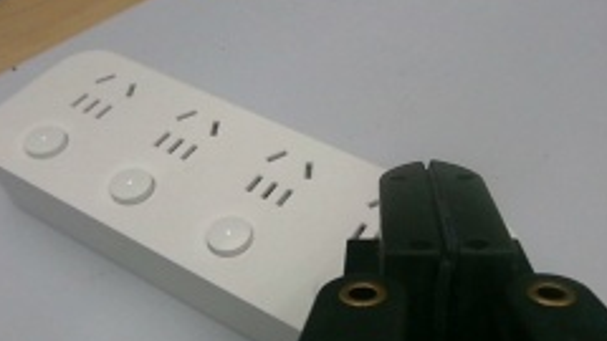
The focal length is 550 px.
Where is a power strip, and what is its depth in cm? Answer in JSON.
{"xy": [206, 195], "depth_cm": 19.0}
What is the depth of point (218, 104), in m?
0.214
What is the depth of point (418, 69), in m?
0.274
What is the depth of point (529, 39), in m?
0.288
